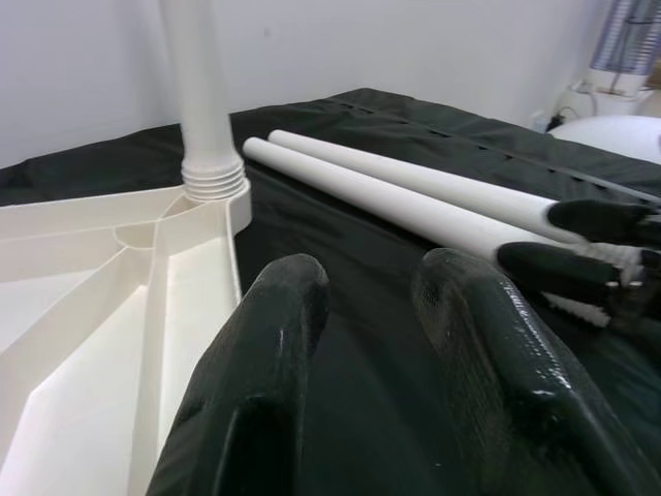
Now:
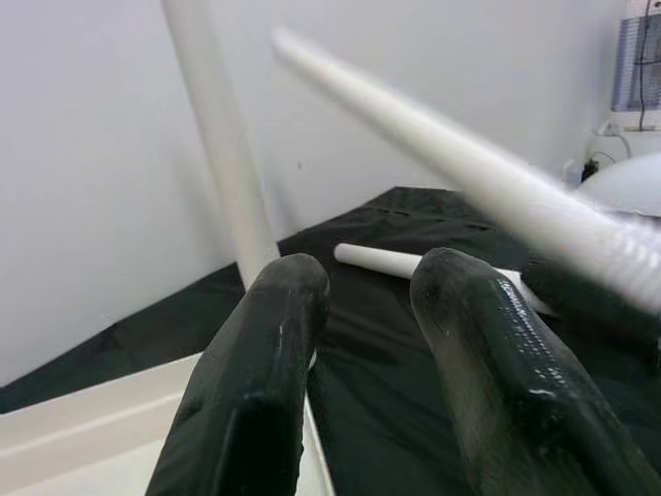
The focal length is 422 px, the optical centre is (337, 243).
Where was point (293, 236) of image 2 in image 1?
[250, 110]
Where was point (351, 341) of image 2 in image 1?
[290, 212]
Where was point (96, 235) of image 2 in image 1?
[7, 46]
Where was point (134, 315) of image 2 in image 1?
[54, 158]
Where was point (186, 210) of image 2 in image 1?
[126, 47]
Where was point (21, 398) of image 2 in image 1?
out of view
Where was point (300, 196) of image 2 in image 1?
[260, 67]
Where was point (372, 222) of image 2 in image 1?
[334, 112]
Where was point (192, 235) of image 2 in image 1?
[131, 79]
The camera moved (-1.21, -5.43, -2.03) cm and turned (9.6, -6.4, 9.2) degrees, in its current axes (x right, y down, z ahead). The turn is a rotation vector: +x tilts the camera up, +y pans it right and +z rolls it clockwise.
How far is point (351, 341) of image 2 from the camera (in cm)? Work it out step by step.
Match in image 1: (290, 212)
Lens distortion: small
Corrected for the turn = (290, 212) rotated by (-9.6, 6.4, -9.2) degrees = (339, 287)
Shift in y = 287 - 341 = -54 px
Pixels from centre = 287 - 243 = 44 px
Depth = (focal length × move down - pixels from centre × move ahead) / shift = (422 × (-5.43) - 44 × (-2.03)) / (-54) = (-2291.46 - (-89.32)) / (-54) = -2202.14 / (-54) = 40.8 cm
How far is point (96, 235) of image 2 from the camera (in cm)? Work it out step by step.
Match in image 1: (7, 46)
Lens distortion: small
Corrected for the turn = (7, 46) rotated by (-9.6, 6.4, -9.2) degrees = (72, 181)
Shift in y = 181 - 235 = -54 px
Pixels from centre = 181 - 243 = -62 px
Depth = (focal length × move down - pixels from centre × move ahead) / shift = (422 × (-5.43) - (-62) × (-2.03)) / (-54) = (-2291.46 - 125.86) / (-54) = -2417.32 / (-54) = 44.8 cm
